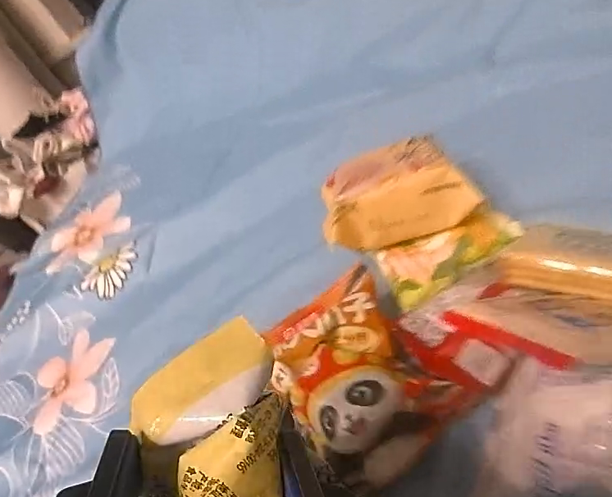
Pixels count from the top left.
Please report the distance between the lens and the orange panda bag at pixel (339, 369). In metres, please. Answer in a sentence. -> The camera sees the orange panda bag at pixel (339, 369) at a depth of 0.20 metres.
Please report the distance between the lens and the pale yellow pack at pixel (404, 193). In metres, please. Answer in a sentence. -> The camera sees the pale yellow pack at pixel (404, 193) at a depth of 0.25 metres.
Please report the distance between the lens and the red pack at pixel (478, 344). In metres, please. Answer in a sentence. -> The camera sees the red pack at pixel (478, 344) at a depth of 0.20 metres.
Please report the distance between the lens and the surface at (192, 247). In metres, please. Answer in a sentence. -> The camera sees the surface at (192, 247) at a depth of 0.37 metres.
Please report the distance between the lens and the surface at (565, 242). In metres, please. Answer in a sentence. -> The camera sees the surface at (565, 242) at a depth of 0.22 metres.
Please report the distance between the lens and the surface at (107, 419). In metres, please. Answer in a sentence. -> The camera sees the surface at (107, 419) at a depth of 0.28 metres.
